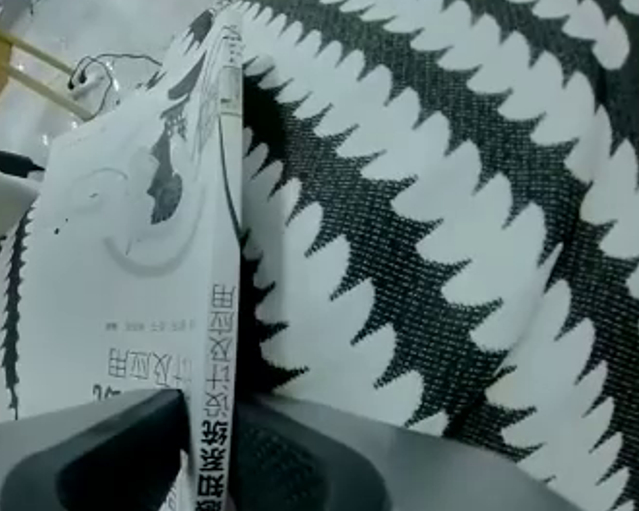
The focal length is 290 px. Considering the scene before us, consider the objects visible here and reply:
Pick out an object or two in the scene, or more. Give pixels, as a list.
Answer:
- cover (109, 260)

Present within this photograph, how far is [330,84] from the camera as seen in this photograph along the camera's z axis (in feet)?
0.449

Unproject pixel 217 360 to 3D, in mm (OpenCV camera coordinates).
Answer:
(-33, 37, 93)

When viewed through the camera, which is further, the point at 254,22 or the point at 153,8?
the point at 153,8

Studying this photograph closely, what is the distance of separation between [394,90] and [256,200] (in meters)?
0.082

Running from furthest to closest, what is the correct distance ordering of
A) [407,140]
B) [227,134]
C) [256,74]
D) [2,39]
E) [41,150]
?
[41,150] → [2,39] → [256,74] → [407,140] → [227,134]

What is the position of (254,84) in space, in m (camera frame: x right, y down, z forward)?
(-0.030, -0.095, 0.146)

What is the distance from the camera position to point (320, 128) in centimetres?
13.3

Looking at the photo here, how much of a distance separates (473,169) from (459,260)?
1.43 inches

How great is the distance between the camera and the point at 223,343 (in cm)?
9.5

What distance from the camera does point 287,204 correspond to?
0.418 ft

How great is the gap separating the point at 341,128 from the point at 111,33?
144.1 cm

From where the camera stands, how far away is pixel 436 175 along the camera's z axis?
119 millimetres

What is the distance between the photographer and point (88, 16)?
97.0 cm

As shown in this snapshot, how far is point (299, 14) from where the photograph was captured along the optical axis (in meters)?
0.155

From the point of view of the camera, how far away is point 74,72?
2.579 ft

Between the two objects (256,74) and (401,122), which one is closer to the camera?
(401,122)
